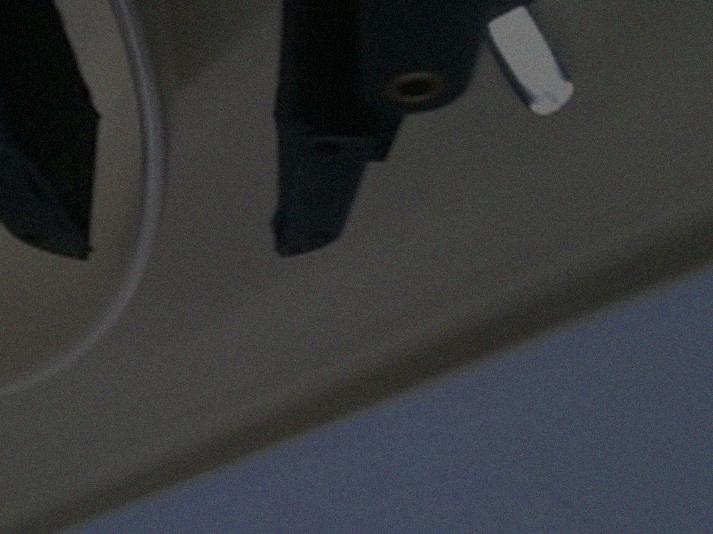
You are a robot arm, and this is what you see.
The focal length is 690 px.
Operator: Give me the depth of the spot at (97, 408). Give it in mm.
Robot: About 219 mm
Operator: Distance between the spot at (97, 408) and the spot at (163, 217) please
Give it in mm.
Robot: About 84 mm
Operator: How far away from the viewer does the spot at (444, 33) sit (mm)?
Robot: About 63 mm
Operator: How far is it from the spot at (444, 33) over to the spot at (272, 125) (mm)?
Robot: About 96 mm
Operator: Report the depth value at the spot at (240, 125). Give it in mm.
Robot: About 155 mm
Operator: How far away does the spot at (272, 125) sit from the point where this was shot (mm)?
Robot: About 154 mm
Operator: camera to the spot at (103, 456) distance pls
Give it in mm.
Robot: About 234 mm
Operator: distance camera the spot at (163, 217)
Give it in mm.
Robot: About 171 mm
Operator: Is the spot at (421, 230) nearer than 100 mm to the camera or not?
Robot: No
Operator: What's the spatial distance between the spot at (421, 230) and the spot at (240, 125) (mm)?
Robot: About 51 mm
